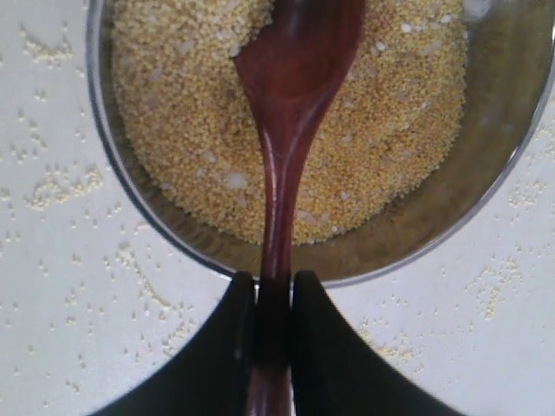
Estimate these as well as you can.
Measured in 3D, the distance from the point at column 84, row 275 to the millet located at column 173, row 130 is 4 inches.
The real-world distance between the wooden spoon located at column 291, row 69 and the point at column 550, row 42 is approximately 3 inches.
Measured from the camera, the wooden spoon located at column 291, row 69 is 4 inches away.
